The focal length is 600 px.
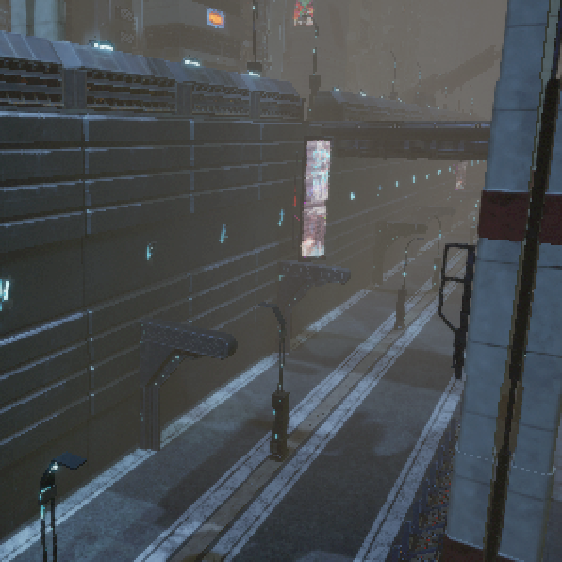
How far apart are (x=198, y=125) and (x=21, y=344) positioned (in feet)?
36.4

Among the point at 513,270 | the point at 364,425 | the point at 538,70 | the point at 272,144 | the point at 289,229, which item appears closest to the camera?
the point at 538,70

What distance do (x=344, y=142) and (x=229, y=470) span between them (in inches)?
792

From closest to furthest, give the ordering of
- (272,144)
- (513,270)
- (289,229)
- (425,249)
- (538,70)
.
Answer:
(538,70), (513,270), (272,144), (289,229), (425,249)

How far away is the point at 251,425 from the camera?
80.5 ft

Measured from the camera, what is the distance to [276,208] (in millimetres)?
30906

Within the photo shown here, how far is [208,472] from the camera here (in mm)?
20908

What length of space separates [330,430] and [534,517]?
9.67 metres

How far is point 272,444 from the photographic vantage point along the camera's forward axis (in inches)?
863

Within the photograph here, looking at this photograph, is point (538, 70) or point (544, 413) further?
point (544, 413)

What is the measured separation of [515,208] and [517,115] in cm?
203

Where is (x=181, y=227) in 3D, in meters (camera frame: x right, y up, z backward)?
(-3.96, 2.10, -22.99)

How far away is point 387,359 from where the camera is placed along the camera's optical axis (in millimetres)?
32844

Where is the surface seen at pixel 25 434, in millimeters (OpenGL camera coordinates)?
(-7368, -4403, -16458)

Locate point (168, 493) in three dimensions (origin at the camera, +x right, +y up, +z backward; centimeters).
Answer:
(-377, -688, -1951)

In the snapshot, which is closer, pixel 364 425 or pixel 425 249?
pixel 364 425

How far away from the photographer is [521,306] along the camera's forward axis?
15.5m

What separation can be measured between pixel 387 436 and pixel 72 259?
14.1 metres

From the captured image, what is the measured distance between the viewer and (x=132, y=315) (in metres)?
20.5

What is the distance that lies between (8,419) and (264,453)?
9.88 metres

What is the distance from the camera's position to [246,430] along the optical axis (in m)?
24.0

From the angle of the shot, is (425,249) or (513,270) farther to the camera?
(425,249)

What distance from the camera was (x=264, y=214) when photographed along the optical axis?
29.8 m
